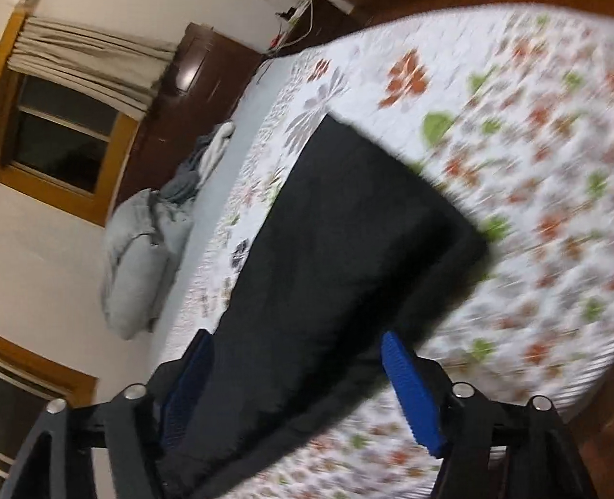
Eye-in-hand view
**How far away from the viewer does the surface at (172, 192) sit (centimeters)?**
It's 158.1 cm away.

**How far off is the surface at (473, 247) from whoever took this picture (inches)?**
Its depth is about 5.3 in.

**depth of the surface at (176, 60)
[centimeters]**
Roughly 156.6 cm.

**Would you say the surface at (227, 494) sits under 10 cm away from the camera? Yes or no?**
No.

